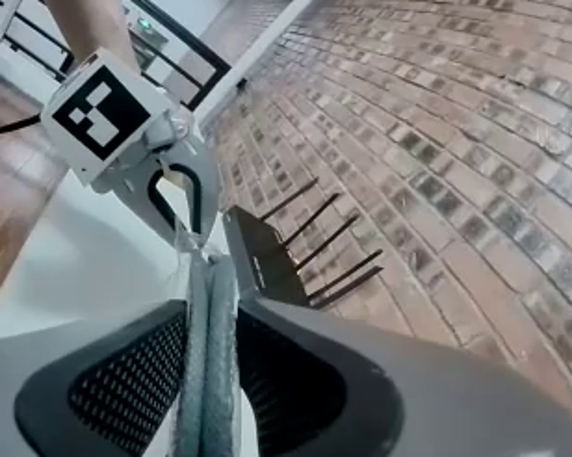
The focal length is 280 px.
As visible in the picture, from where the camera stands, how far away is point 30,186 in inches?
36.53

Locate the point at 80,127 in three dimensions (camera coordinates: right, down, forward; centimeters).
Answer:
(-13.4, -6.3, 14.3)

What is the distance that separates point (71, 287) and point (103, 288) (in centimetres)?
4.0

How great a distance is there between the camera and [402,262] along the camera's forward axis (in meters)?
0.609

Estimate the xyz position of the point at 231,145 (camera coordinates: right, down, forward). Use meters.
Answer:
(-0.276, -0.426, 1.384)

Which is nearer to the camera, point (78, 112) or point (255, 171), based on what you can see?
point (78, 112)

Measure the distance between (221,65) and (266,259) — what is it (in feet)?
4.752

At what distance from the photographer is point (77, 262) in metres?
0.278

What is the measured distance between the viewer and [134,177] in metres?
0.212

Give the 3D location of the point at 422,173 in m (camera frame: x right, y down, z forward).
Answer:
(0.327, -0.117, 0.654)

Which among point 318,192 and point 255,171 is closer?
point 318,192

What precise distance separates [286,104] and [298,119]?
0.554 feet

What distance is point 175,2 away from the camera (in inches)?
130.44

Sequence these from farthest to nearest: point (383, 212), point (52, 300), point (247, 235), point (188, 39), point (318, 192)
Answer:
point (188, 39) → point (318, 192) → point (383, 212) → point (247, 235) → point (52, 300)

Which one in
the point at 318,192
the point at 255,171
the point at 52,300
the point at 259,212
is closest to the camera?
the point at 52,300

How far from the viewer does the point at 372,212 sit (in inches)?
27.81

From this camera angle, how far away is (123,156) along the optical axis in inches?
7.33

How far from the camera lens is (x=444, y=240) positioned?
1.859 ft

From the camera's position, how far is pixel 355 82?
0.940 metres

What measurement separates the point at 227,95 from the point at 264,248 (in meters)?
1.280

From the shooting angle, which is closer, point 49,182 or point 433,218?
point 433,218

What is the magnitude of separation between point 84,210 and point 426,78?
908mm

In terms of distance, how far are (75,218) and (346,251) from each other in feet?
1.935
